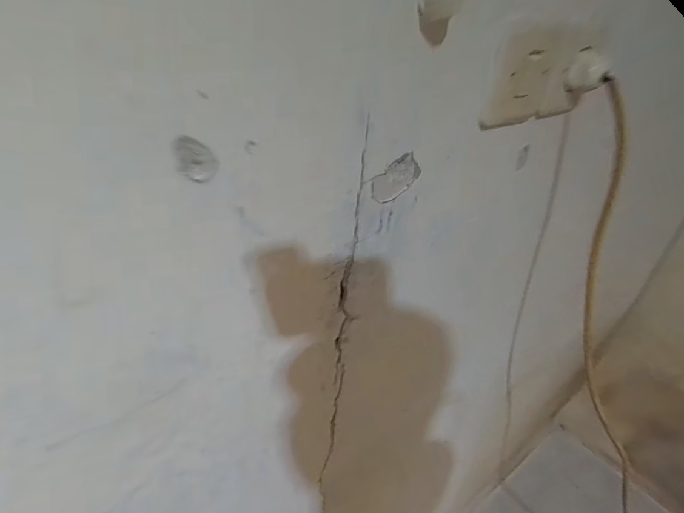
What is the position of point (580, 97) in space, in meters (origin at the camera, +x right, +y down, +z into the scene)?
(0.236, -0.158, 0.418)

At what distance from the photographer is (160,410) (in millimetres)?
299

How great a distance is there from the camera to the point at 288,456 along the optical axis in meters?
0.45

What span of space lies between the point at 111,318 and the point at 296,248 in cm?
12.4

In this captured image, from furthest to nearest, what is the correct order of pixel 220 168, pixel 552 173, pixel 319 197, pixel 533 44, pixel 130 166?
pixel 552 173 > pixel 533 44 > pixel 319 197 > pixel 220 168 > pixel 130 166

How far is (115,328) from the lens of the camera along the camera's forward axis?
0.24 m

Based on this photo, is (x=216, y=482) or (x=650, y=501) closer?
(x=216, y=482)

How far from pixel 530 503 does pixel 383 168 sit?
5.498 feet

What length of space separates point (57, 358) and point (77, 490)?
0.12 meters

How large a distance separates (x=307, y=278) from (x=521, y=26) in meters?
0.25

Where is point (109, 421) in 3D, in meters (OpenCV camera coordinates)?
(-0.151, 0.107, 0.274)

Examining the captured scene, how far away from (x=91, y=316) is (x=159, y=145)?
0.10 meters

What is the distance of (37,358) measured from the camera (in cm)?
22.4

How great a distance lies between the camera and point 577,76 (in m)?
0.39

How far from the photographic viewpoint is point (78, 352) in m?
0.24

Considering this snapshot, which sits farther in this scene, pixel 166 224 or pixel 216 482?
pixel 216 482

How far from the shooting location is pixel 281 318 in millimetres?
332

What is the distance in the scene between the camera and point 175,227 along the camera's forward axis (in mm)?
232

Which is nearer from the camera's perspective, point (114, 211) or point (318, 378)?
point (114, 211)

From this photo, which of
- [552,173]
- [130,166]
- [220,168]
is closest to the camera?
[130,166]

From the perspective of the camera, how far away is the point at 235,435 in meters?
0.37

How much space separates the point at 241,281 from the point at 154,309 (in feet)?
0.18

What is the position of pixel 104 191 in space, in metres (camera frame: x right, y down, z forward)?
(-0.118, -0.032, 0.209)
